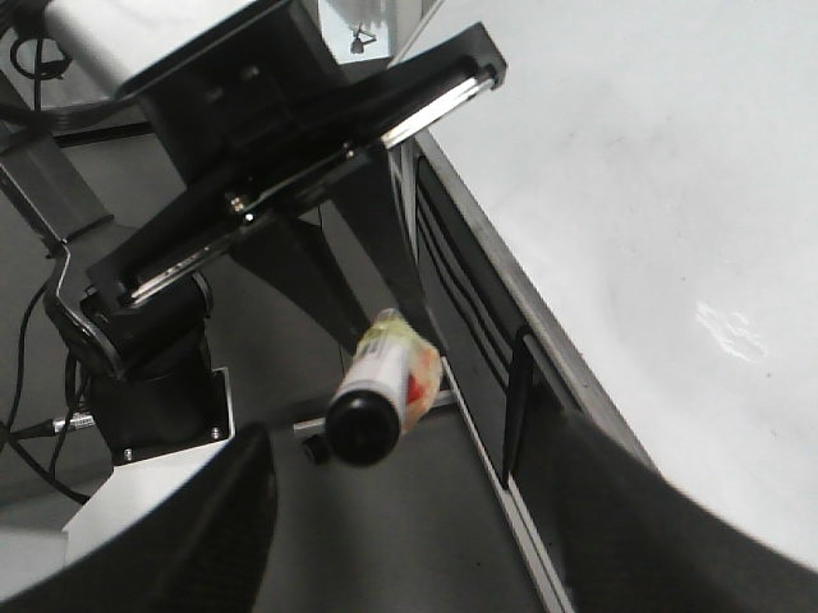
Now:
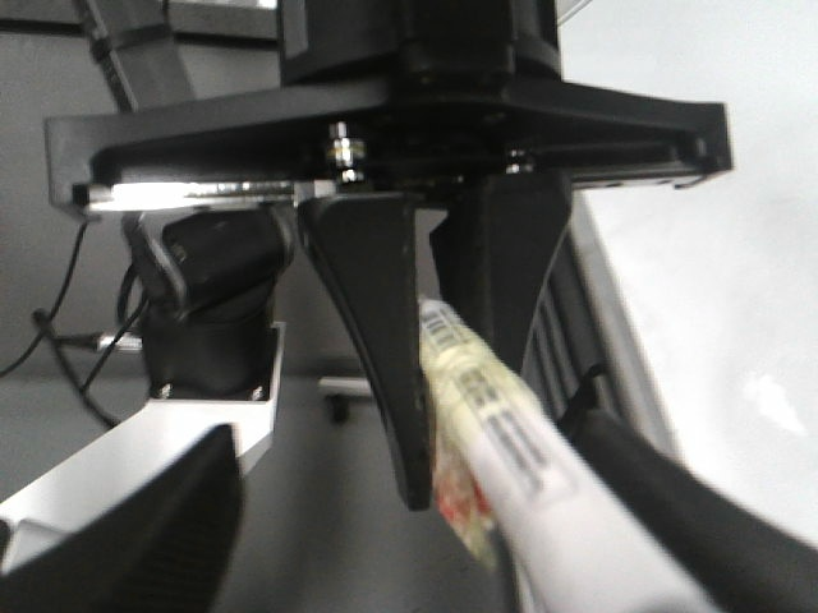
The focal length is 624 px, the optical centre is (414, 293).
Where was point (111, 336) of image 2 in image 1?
[63, 419]
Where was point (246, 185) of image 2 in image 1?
moved
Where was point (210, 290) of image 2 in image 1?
[139, 345]
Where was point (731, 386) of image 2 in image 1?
[615, 301]
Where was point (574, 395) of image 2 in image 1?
[511, 360]
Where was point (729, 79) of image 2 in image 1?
[558, 47]
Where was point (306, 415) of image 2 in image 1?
[290, 464]
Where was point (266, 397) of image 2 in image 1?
[226, 435]
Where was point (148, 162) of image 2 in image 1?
moved
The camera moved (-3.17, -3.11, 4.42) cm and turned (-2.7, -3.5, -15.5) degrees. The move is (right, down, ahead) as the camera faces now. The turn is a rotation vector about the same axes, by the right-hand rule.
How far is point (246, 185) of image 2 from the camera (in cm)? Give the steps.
Match in image 1: it moved, so can't triangulate
Depth by eye ≈ 14.1 cm
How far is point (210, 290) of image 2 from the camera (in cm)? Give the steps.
Match in image 1: (139, 345)
Lens distortion: small
With the camera's turn undone = (139, 345) rotated by (2.7, 3.5, 15.5) degrees = (183, 247)
Disparity in y = 247 - 290 = -43 px
Pixels from centre = 247 - 293 = -46 px
Depth = (focal length * move down - pixels from centre * move ahead) / disparity = (624 * (-3.11) - (-46) * 4.42) / (-43) = (-1940.64 - (-203.32)) / (-43) = -1737.32 / (-43) = 40.4 cm
